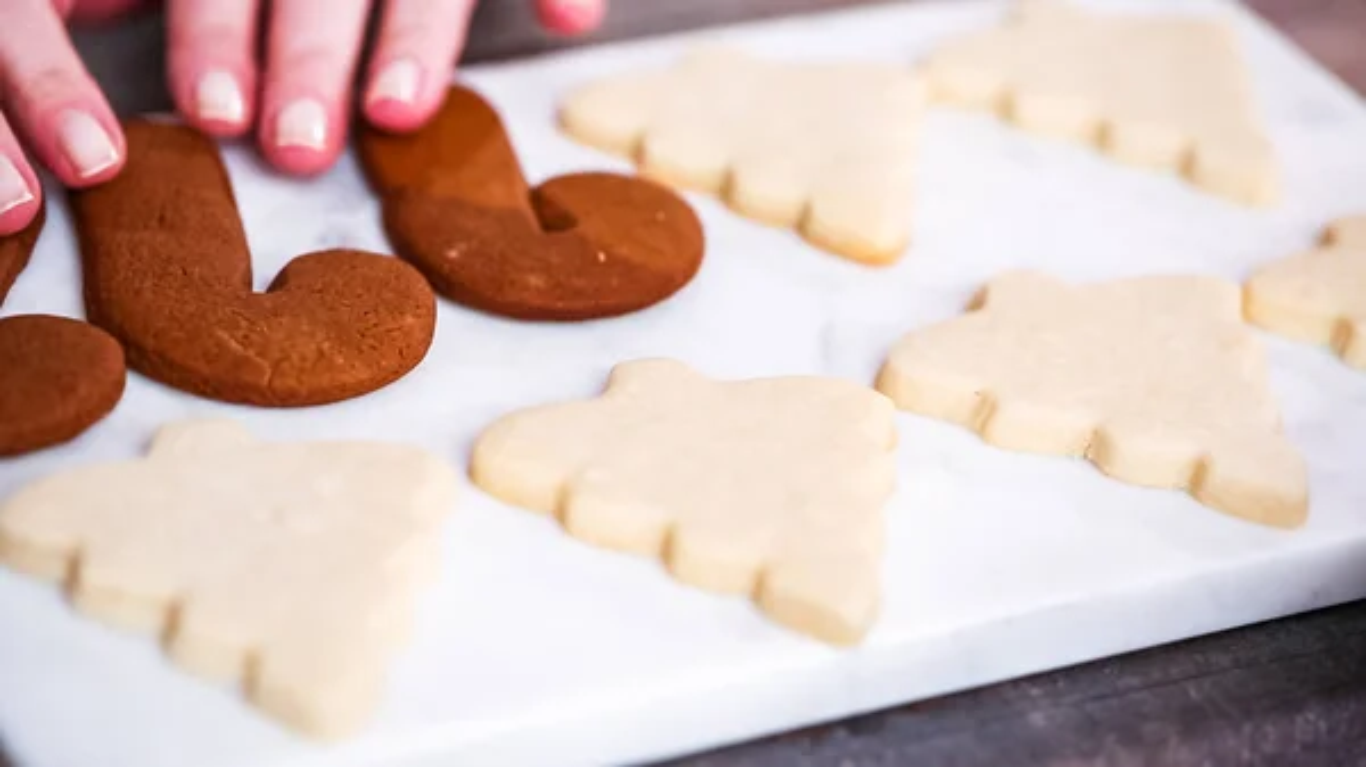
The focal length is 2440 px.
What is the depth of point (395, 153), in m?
0.453
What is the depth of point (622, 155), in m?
0.469
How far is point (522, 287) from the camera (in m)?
0.419
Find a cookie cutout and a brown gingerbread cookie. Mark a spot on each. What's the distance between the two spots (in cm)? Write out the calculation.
Cookie cutout: pixel (1114, 388), depth ≈ 41.1 cm
Brown gingerbread cookie: pixel (215, 299), depth ≈ 40.5 cm
Offset in the image plane ≈ 15.1 cm
Depth offset = 41.1 - 40.5 = 0.6 cm
Distance = √(offset in the image plane² + depth offset²) = √(15.1² + 0.6²) = 15.1 cm
